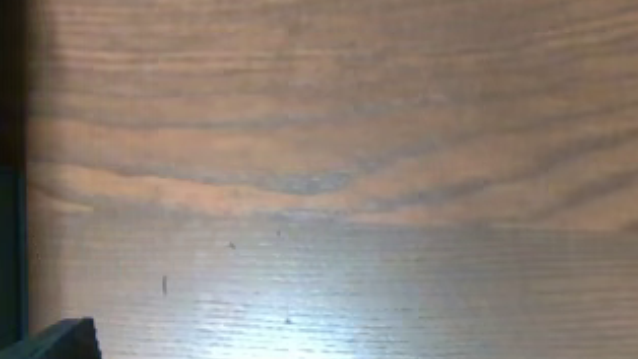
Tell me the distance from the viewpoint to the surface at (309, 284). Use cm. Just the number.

35.4

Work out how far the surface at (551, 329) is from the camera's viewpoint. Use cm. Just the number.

32.1

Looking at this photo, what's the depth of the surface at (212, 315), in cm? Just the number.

37.0

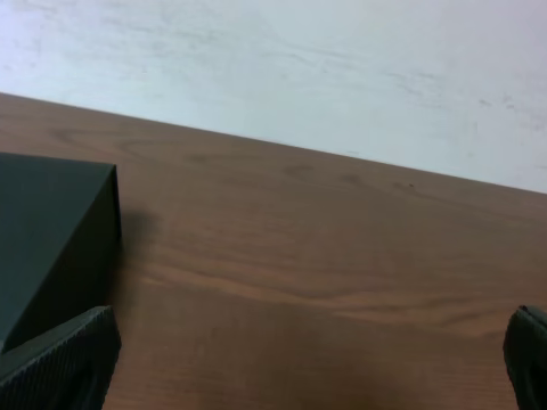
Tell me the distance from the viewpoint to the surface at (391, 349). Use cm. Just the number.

30.3

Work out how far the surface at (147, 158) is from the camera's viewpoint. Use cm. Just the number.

50.7

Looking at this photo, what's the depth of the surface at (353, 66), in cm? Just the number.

53.3

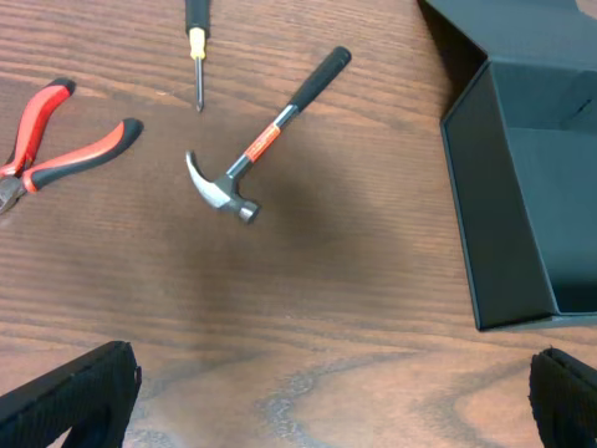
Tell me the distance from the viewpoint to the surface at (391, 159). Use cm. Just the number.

32.5

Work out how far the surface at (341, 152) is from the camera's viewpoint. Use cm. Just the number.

32.2

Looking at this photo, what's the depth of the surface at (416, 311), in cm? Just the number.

28.3

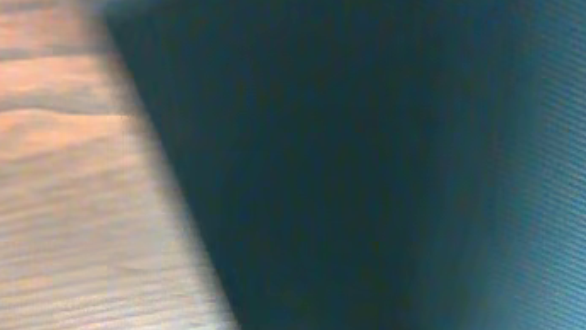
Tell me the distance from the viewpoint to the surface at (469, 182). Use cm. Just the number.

16.9

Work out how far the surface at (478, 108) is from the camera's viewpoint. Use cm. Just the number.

16.6

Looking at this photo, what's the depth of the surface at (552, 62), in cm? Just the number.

16.2

